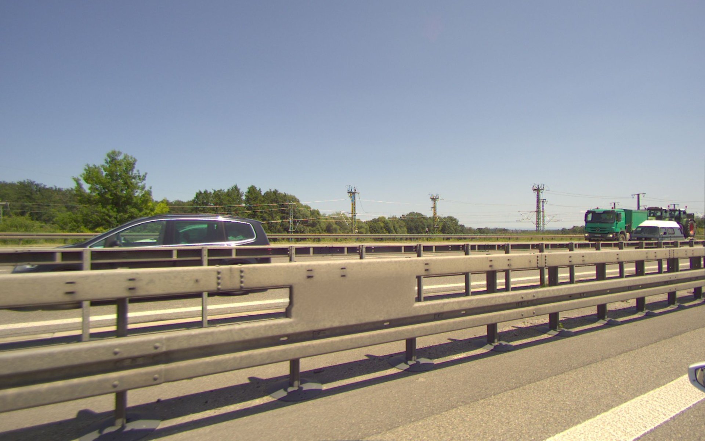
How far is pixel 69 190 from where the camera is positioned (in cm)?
2545

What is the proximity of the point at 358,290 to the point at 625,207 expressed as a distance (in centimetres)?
3515

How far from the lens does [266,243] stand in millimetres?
5759

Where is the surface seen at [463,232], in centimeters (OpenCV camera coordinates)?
(1119, 96, 3742)

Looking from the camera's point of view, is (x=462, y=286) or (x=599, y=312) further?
(x=462, y=286)

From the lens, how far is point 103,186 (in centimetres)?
2609

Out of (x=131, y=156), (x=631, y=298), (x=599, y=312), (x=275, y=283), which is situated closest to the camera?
(x=275, y=283)

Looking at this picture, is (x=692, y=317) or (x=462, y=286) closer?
(x=692, y=317)

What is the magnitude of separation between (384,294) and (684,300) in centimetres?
612

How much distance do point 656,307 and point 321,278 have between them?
272 inches

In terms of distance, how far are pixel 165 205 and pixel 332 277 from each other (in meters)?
29.4

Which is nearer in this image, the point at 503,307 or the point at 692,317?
the point at 503,307

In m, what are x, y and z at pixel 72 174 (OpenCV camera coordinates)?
(-19.61, -3.24, 25.11)

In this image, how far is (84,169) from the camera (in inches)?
1021

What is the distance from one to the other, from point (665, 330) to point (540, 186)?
82.9m

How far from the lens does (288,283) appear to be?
3104 mm

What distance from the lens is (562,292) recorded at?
485 centimetres

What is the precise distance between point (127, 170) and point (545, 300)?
30.3m

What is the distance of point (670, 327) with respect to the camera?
5.32 metres

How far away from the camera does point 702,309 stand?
21.4 ft

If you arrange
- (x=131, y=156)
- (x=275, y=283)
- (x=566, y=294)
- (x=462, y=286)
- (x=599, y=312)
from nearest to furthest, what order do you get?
(x=275, y=283), (x=566, y=294), (x=599, y=312), (x=462, y=286), (x=131, y=156)

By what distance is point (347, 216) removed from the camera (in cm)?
6067

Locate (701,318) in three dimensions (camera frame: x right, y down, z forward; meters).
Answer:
(5.71, 1.51, 5.95)
